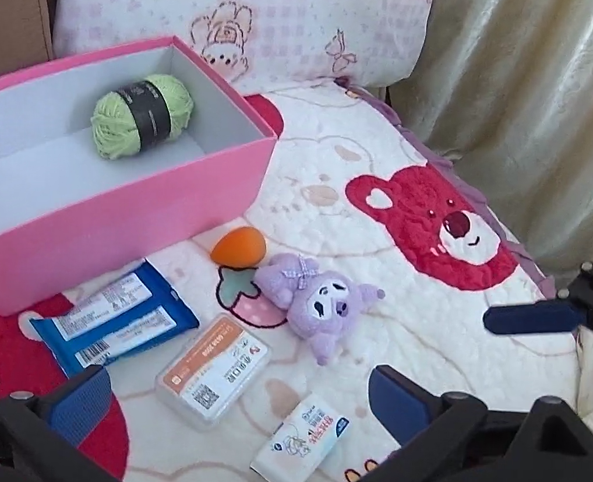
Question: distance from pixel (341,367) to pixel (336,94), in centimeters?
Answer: Best guess: 44.6 cm.

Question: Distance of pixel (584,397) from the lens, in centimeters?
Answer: The camera is 43.8 cm from pixel (584,397).

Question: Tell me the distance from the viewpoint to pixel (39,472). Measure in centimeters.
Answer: Pixel (39,472) sits about 5.9 cm away.

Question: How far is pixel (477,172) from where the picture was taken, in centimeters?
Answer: Roughly 86.6 cm from the viewpoint.

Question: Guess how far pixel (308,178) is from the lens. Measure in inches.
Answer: It's roughly 20.8 in from the lens.

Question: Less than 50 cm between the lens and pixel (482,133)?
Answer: no

